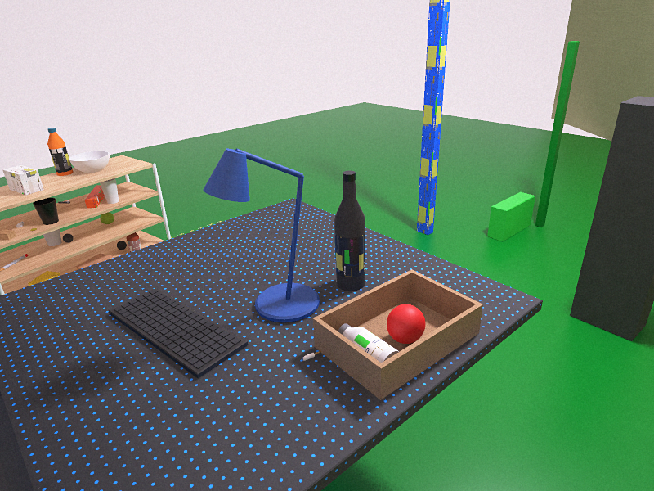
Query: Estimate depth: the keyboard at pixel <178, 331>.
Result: 103.3cm
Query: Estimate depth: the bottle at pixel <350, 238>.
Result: 112.0cm
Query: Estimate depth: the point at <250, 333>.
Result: 104.6cm
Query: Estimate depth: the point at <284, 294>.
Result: 115.3cm
